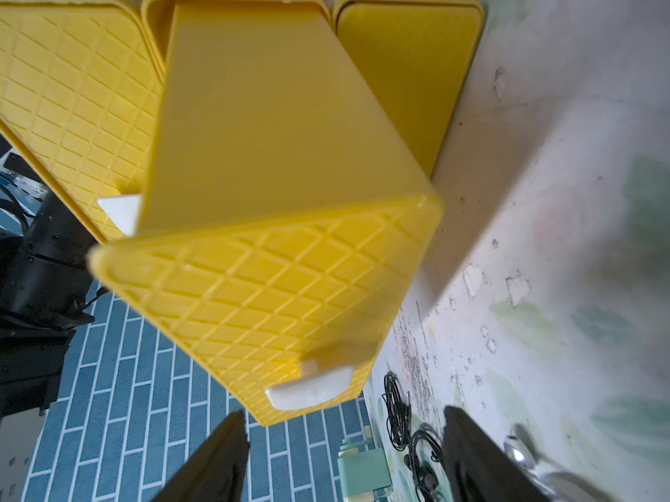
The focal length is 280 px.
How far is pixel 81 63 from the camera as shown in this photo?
4.66 inches

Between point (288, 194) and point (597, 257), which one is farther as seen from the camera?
point (597, 257)

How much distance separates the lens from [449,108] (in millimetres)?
166

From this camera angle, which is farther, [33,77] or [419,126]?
[419,126]

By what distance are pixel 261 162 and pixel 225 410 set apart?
70.2 centimetres

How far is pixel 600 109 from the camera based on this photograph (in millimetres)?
96

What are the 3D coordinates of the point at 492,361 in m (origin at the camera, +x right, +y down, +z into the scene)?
(0.094, 0.062, 0.166)

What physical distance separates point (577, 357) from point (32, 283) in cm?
41.0

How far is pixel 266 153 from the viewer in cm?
6.4

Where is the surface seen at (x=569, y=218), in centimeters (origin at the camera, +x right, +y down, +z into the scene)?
(9.2, -1.2, 11.0)

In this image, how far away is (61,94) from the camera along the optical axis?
0.125 metres

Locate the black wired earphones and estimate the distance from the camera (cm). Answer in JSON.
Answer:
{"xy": [398, 408], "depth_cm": 32.6}

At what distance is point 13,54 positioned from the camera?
0.113m

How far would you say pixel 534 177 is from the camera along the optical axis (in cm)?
12.3

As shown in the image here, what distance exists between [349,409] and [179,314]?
0.658m

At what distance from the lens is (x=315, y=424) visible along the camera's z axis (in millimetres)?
616

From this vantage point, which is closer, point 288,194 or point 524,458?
point 288,194

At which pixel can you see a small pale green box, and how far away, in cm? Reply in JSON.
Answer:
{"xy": [364, 473], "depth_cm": 44.0}

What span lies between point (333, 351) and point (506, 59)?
143mm
